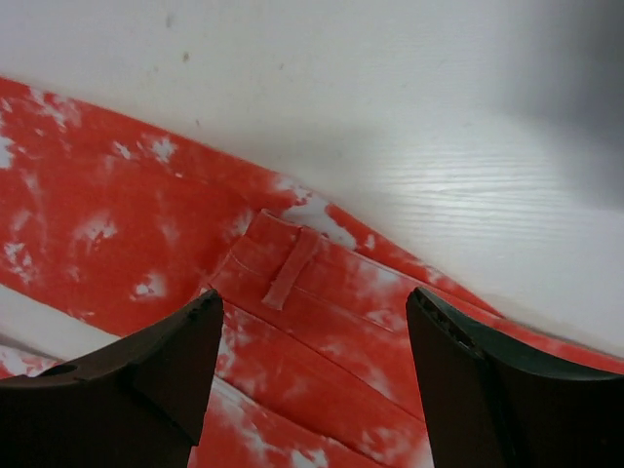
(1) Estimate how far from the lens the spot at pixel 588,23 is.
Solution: ~25.5 centimeters
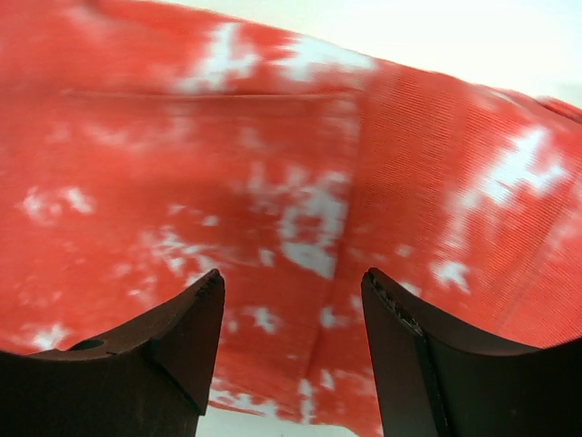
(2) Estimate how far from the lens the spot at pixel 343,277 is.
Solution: ~16.9 centimeters
